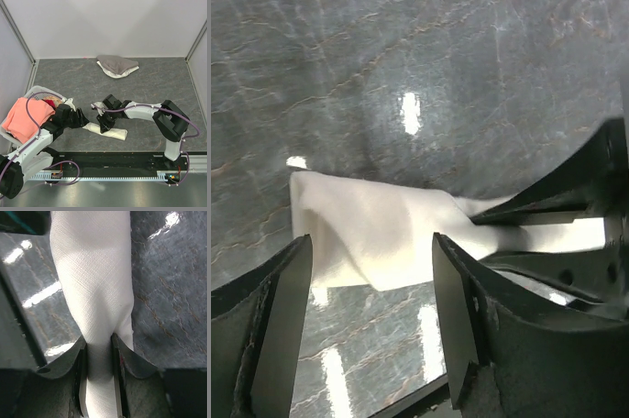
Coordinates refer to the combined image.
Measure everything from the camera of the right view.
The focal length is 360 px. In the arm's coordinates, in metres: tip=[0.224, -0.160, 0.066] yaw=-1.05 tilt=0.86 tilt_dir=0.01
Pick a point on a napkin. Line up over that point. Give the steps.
Napkin: pixel (362, 230)
Spot straight below the gripper: (344, 231)
Gap right in the image ≈ 0.010 m
Gap up in the image ≈ -0.001 m
Image right, in the arm's axes = (cos(yaw), sin(yaw)) = (cos(-1.05), sin(-1.05)) = (0.498, -0.867)
Image up, in the arm's axes = (-sin(yaw), cos(yaw)) = (0.867, 0.498)
Move = gap right * image right + gap up * image up = 0.010 * (0.498, -0.867) + (-0.001) * (0.867, 0.498) = (0.004, -0.009) m
New position = tip + move = (0.224, -0.160) + (0.004, -0.009) = (0.228, -0.169) m
Distance to move = sqrt(0.004^2 + (-0.009)^2) = 0.010 m
Lined up already (within 0.02 m)? 0.010 < 0.02, so yes
